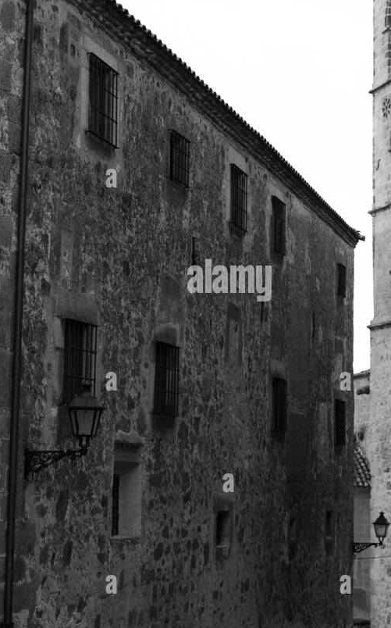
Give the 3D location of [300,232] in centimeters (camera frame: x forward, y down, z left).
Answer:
(2152, -142, -183)

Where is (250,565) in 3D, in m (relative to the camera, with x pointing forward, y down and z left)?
(18.04, 3.67, -0.80)

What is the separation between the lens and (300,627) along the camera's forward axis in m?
20.7

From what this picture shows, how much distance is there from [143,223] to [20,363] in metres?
3.50

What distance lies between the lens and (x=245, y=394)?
18.0 meters

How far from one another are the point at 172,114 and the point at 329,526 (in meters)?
10.5

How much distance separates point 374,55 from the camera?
36.2 meters

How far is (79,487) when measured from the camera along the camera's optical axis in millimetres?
12407

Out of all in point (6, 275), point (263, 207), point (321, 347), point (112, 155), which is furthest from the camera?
point (321, 347)

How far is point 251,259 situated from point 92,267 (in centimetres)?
589

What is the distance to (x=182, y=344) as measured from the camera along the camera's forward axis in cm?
1538

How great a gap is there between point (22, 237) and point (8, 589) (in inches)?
125

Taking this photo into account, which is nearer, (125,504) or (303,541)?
(125,504)

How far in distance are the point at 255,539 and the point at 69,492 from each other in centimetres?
667

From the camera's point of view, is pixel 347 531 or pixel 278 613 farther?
pixel 347 531

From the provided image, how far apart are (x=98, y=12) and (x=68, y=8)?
0.64 m

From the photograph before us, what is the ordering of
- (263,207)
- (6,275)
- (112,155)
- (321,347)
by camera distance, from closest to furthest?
1. (6,275)
2. (112,155)
3. (263,207)
4. (321,347)

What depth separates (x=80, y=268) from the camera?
12616mm

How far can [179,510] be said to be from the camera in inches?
596

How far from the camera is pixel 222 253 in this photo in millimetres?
17061

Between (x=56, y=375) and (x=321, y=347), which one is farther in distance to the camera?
(x=321, y=347)

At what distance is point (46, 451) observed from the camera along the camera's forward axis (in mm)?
11500

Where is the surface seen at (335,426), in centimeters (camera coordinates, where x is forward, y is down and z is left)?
(2388, 217, -271)
